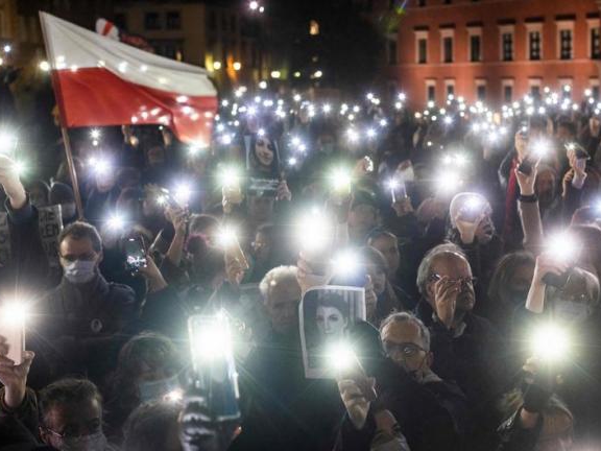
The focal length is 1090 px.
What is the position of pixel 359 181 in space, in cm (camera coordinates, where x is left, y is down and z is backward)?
(-56, -42, -1046)

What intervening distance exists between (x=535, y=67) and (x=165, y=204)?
61.0 m

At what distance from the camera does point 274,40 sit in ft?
225

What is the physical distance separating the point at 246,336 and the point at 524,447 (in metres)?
1.60

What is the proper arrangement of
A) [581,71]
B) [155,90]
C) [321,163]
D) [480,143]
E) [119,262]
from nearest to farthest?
[119,262], [155,90], [321,163], [480,143], [581,71]

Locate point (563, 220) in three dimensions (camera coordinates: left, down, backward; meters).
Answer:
(-2.31, -0.04, -9.56)

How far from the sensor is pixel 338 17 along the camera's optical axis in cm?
6455

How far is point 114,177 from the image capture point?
35.2ft

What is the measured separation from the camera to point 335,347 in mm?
4745

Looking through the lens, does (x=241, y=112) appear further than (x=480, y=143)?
Yes

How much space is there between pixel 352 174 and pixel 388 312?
14.9ft

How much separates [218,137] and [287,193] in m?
7.51

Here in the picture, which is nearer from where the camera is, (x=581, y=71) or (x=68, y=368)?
(x=68, y=368)

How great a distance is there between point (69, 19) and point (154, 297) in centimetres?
6777

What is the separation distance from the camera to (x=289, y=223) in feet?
28.6

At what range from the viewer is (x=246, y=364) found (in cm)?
538

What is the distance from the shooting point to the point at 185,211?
7742mm

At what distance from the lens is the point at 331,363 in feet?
15.6

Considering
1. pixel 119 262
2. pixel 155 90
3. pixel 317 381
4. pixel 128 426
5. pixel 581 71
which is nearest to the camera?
pixel 128 426

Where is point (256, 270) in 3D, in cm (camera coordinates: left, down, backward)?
(33, 34, -817)

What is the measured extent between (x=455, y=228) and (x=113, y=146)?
849 centimetres

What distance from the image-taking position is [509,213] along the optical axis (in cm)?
872
